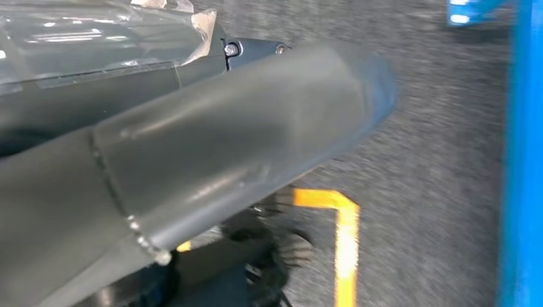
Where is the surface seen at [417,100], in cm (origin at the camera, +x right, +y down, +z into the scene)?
(11.2, -4.3, 21.4)

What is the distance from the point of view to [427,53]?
20.6cm

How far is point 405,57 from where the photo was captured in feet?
0.69

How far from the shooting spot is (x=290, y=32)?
0.23 metres

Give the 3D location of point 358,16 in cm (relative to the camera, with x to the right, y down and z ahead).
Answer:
(6.7, -10.8, 21.3)

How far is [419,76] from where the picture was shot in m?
0.21

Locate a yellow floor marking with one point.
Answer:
[346,237]

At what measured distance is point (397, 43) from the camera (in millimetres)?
209

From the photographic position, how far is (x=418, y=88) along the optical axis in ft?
0.70

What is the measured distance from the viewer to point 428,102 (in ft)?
0.70

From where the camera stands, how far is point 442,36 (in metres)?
0.20
